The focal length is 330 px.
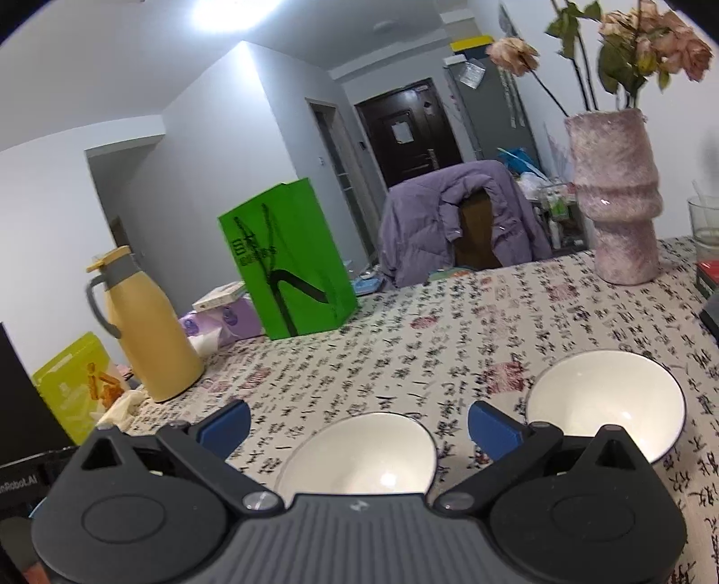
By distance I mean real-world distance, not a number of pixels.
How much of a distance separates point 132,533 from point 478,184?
1175 mm

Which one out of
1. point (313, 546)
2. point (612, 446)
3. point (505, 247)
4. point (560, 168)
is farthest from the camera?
point (560, 168)

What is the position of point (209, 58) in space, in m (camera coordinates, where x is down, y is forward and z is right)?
(-2.560, 2.197, -1.449)

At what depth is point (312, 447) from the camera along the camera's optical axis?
0.831 ft

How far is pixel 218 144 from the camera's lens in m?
2.727

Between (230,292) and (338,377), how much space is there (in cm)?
36.5

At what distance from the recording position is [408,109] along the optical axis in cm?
400.6

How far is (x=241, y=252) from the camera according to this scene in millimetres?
606

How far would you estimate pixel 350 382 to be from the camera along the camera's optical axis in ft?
1.416

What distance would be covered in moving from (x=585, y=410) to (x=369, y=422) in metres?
0.175

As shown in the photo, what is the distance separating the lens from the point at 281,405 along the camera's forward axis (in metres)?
0.439

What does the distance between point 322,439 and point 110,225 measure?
5.193 m

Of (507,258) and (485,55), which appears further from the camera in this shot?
(485,55)

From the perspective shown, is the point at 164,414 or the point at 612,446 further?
the point at 164,414

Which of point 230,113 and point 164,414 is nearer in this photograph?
point 164,414

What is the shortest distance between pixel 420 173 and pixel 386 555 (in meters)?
4.981

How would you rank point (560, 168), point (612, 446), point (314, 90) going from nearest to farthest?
1. point (612, 446)
2. point (560, 168)
3. point (314, 90)

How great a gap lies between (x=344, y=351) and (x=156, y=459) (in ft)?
1.461

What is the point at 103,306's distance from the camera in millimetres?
2202

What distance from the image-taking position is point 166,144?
2.876 meters

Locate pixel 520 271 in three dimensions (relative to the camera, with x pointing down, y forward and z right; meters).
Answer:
(-0.096, 0.547, 0.287)

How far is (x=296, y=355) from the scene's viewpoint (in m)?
0.567

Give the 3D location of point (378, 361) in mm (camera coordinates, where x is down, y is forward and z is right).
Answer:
(50, 452, 24)
